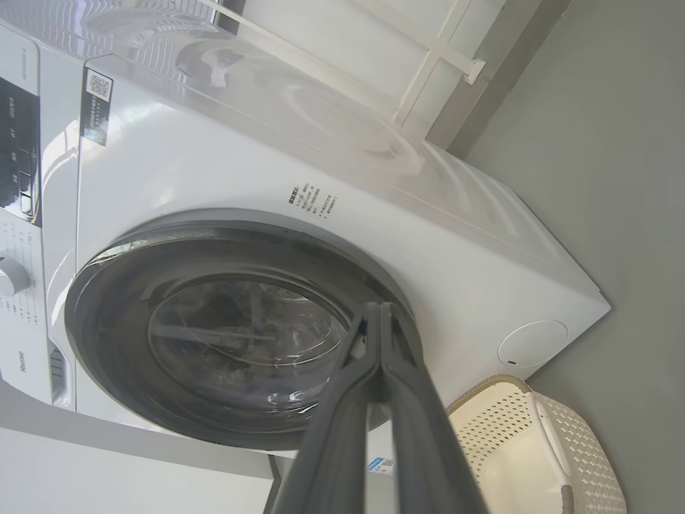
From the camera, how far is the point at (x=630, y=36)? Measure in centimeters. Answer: Around 59.7cm
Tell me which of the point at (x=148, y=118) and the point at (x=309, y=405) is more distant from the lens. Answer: The point at (x=309, y=405)
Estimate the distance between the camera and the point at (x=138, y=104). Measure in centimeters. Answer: Around 31.9cm
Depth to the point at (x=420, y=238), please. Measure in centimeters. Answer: Around 39.0cm
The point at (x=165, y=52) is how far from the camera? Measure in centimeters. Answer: Around 39.5cm
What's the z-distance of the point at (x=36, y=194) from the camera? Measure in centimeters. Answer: Around 38.0cm
